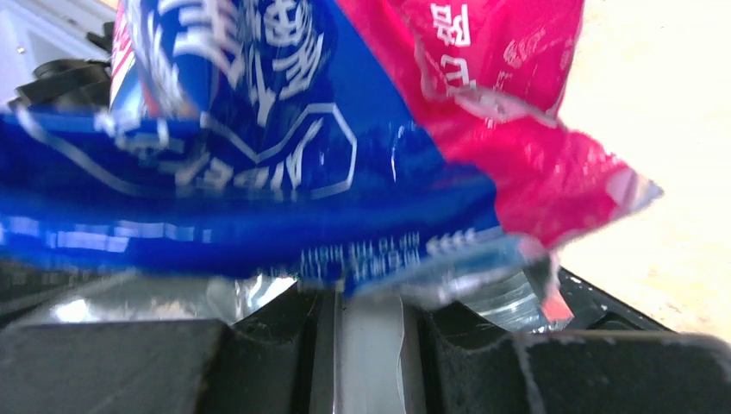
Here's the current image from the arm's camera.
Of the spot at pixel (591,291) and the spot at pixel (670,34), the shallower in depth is the spot at pixel (670,34).
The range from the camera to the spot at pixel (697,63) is 9 inches.
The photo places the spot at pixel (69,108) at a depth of 12 inches.
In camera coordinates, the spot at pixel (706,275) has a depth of 12 inches.
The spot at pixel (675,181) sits 11 inches from the camera.
